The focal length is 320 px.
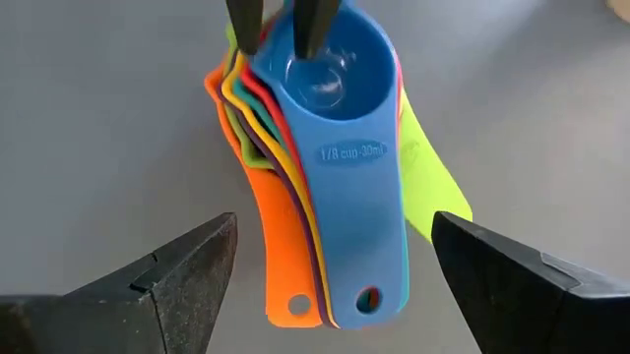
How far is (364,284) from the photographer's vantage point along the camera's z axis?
121mm

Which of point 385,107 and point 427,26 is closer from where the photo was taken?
point 385,107

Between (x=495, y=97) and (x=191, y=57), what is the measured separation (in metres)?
0.22

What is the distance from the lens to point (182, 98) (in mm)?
192

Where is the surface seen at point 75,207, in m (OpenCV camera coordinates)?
(-0.127, 0.016, 0.168)

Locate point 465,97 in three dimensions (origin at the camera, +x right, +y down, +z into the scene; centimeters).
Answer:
(10.9, -5.8, 23.2)

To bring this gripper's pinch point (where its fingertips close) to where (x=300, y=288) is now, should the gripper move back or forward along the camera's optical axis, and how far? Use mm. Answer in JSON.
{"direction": "forward", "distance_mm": 22}

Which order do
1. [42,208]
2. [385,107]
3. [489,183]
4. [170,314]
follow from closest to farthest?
[170,314] < [385,107] < [42,208] < [489,183]

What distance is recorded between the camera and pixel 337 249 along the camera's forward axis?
11.9cm

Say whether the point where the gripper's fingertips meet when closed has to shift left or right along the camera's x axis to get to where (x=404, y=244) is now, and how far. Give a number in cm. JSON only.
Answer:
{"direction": "right", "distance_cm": 2.4}

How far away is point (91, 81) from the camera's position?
0.604 ft

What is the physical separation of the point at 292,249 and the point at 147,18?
0.17 metres

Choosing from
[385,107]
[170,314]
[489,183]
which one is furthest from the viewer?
[489,183]

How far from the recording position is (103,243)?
0.17 metres

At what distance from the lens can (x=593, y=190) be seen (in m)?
0.23

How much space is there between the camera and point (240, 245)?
0.587 ft

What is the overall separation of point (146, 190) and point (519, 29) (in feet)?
0.99

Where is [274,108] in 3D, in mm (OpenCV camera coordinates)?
(-15, -25, 118)

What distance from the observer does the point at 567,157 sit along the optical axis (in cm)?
23.7

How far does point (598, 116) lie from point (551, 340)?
10.85 inches

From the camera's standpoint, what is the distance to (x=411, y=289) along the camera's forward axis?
192mm

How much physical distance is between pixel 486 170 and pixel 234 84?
0.598 feet

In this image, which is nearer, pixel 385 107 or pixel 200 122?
pixel 385 107

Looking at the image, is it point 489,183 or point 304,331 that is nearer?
point 304,331

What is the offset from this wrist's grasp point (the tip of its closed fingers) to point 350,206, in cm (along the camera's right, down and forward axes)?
(0.3, -0.8, 1.0)

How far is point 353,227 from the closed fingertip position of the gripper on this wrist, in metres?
0.01

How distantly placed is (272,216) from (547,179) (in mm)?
210
